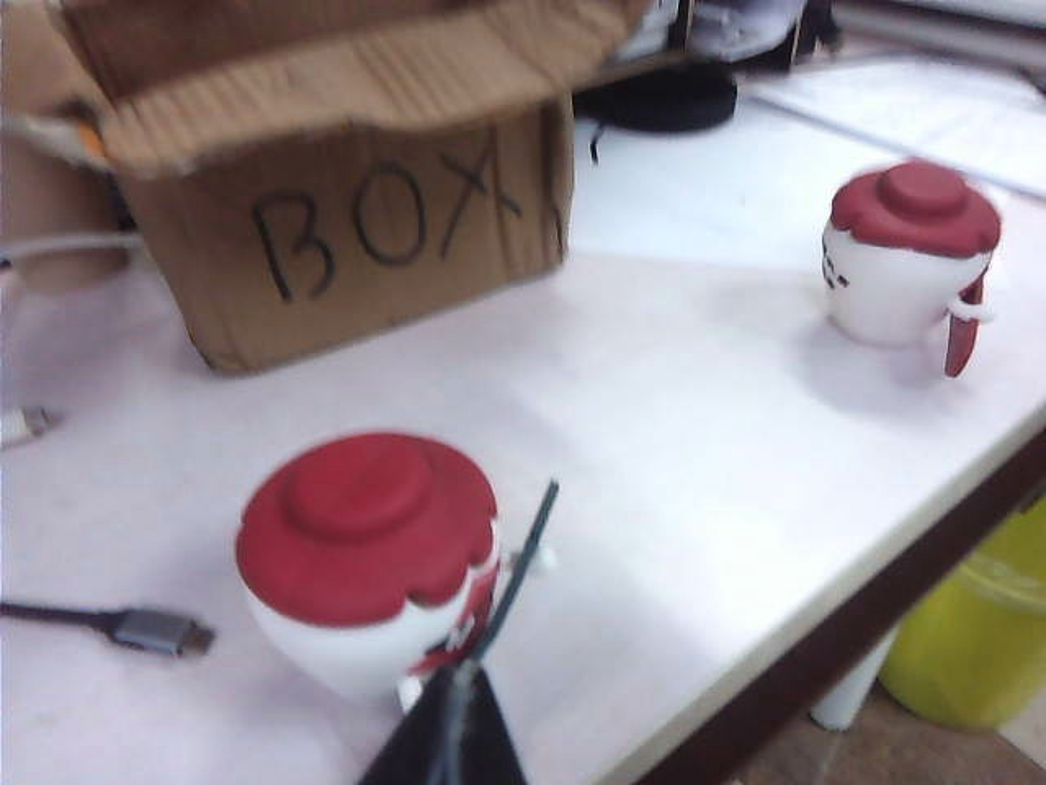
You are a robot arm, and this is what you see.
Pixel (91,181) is 2.0 in above the table.
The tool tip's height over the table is 4.6 in.
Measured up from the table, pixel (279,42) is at 4.4 in.
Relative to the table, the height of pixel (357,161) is 3.3 in.
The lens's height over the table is 8.1 in.
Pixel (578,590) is 0.0 in above the table.
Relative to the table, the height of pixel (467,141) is 3.2 in.
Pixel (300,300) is 1.2 in above the table.
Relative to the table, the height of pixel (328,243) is 2.1 in.
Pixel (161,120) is 5.0 in above the table.
